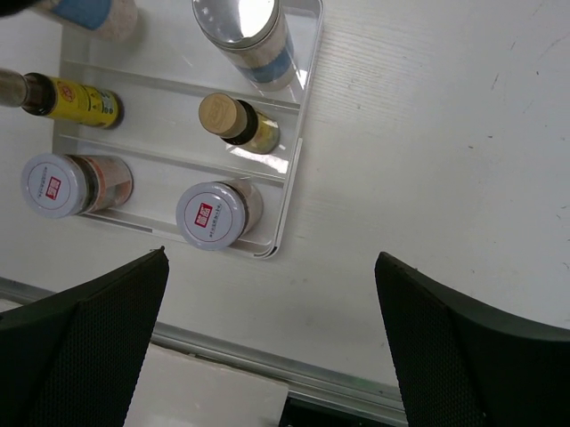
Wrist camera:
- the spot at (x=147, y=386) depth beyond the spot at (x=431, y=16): 10.6 cm.
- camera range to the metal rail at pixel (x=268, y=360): 44.3 cm.
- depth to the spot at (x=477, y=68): 35.8 cm.
